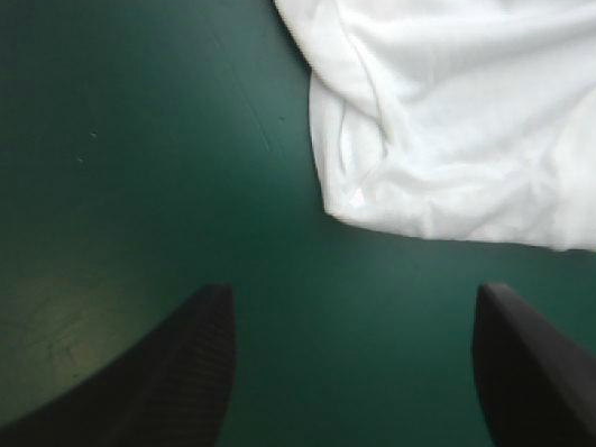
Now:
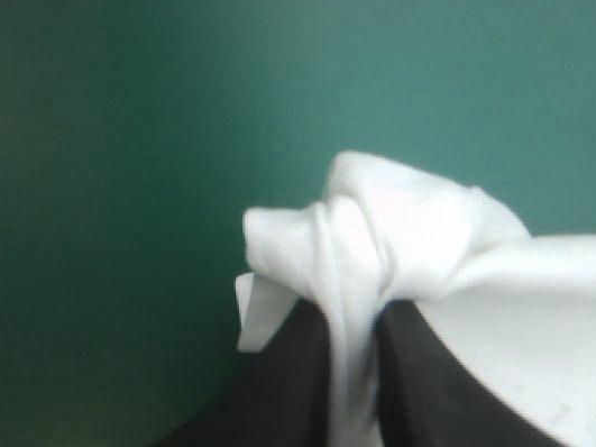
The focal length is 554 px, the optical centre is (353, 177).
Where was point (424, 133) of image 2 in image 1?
out of view
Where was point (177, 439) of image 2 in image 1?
on the gripper
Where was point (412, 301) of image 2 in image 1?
on the gripper
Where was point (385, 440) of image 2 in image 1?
on the gripper
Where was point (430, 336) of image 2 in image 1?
on the gripper
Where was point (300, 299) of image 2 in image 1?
on the gripper
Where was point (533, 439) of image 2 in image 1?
on the gripper
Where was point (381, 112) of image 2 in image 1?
out of view
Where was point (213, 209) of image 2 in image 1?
out of view
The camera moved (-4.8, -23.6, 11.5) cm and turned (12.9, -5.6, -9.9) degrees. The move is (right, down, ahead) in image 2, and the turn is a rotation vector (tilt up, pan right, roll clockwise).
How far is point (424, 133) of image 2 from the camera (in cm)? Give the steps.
Same point in image 1: out of view, so can't triangulate
Estimated depth ≈ 20.8 cm
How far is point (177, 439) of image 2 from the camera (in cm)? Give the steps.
Same point in image 1: it moves with the camera, so can't triangulate
Estimated depth ≈ 6.5 cm
